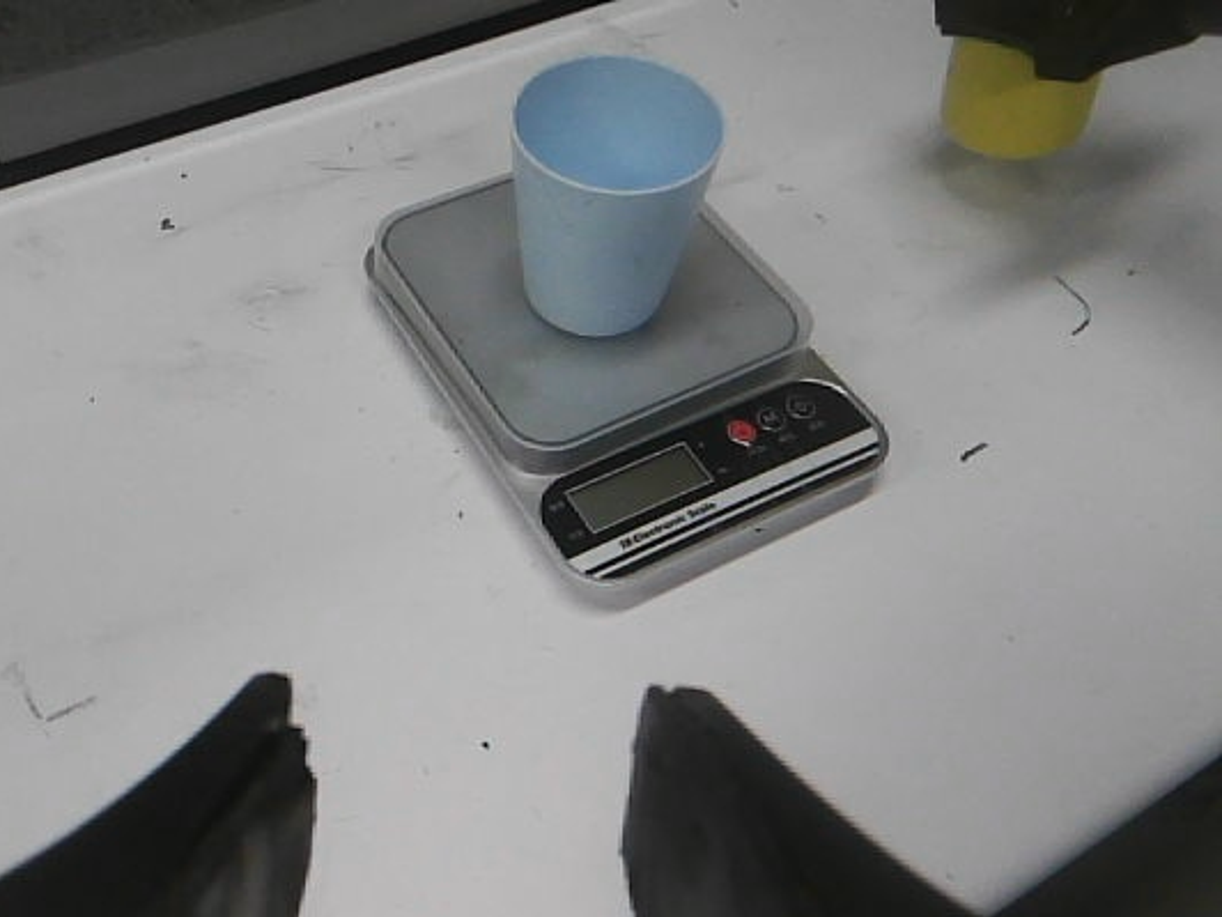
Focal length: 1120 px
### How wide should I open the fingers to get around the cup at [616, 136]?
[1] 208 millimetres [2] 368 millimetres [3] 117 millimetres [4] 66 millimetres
[4] 66 millimetres

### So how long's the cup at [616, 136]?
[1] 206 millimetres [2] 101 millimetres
[2] 101 millimetres

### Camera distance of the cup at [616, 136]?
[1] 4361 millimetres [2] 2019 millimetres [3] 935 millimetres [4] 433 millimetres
[4] 433 millimetres

